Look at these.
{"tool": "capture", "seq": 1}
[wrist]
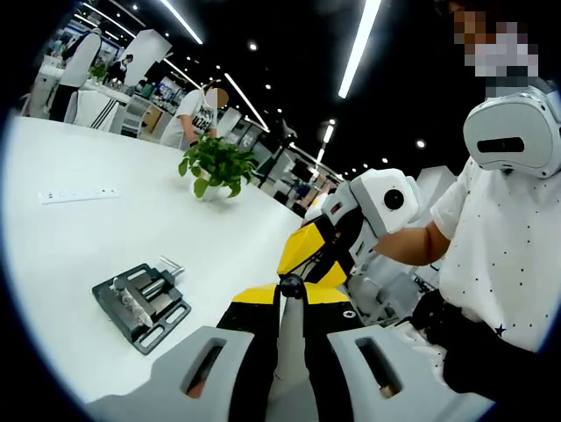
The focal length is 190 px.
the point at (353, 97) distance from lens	2.8 m
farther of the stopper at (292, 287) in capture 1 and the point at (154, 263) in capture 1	the point at (154, 263) in capture 1
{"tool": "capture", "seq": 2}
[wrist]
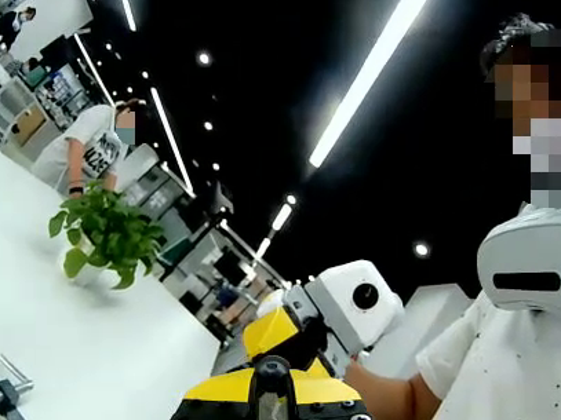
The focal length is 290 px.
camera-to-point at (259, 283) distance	6.2 m
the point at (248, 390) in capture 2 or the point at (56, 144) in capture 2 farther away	the point at (56, 144) in capture 2
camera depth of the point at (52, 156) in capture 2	1.2 m
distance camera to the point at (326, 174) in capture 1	5.8 m
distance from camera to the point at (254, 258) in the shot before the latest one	0.6 m
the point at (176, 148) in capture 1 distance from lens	1.4 m
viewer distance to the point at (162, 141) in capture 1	1.3 m
